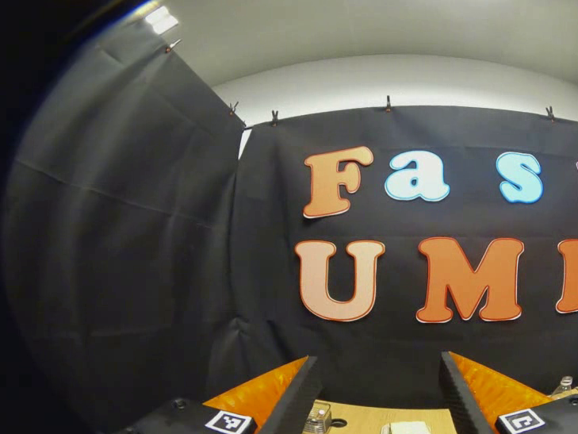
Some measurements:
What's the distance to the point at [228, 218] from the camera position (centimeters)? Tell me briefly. Roughly 99.9 cm from the viewpoint.
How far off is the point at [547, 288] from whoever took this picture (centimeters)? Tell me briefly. About 46.6 cm.
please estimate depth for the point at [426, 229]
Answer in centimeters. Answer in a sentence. I'd say 73.7 cm.
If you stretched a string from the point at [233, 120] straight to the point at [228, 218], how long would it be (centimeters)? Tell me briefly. roughly 50.0 cm
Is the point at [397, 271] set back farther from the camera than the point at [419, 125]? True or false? False.
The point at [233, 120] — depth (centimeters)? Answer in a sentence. I'd estimate 106.8 cm.
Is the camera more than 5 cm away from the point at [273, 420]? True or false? True.
